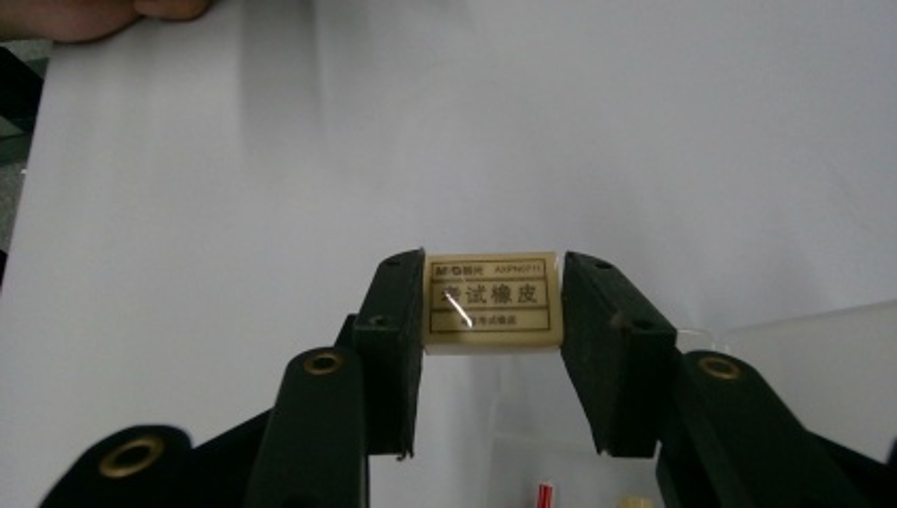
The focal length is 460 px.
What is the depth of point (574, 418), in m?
0.163
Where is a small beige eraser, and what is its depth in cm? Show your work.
Position in the image: (489, 291)
Endpoints: (491, 254), (493, 351)
Size in the image = sqrt((493 - 491)**2 + (351 - 254)**2) = 97 px
Real size ~ 1.9 cm
Distance from the camera = focal length * real size / size in the image = 460 * 1.9 / 97 = 9.0 cm
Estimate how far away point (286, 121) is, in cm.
22.2
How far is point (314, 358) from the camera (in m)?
0.067
